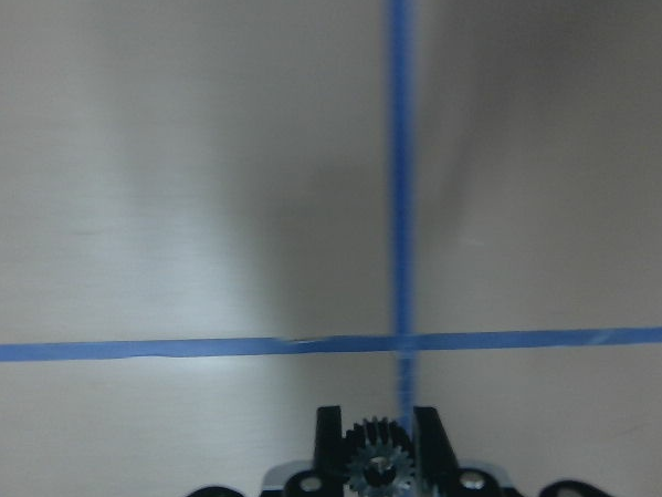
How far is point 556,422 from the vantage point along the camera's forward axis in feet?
0.946

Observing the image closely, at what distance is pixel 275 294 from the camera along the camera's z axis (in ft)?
0.840

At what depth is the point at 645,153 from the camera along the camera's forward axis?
0.237 metres

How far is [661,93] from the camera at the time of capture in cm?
22.8

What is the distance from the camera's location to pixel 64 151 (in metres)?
0.229

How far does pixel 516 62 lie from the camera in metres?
0.222

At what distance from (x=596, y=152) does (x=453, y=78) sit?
0.251 feet

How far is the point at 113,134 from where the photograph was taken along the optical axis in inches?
8.94

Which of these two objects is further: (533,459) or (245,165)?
(533,459)

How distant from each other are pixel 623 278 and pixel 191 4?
24.0cm

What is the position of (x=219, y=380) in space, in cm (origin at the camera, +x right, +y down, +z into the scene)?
(-5.9, 7.0, 27.2)

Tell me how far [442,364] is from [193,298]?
0.441ft

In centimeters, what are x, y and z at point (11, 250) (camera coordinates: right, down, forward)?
(-15.1, 0.1, 24.4)

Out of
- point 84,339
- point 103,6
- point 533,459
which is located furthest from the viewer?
point 533,459

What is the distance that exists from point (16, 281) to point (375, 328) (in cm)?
17.8

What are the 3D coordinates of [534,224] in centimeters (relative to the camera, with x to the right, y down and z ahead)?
(9.8, -1.2, 24.7)

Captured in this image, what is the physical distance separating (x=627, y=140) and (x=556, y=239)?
0.055m

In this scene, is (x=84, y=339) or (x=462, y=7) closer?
(x=462, y=7)

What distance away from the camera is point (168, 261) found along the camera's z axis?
0.248 metres

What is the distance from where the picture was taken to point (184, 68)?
219 millimetres

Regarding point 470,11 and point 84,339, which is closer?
point 470,11

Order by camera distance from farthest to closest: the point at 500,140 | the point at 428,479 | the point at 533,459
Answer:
1. the point at 533,459
2. the point at 500,140
3. the point at 428,479

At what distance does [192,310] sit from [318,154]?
0.329ft
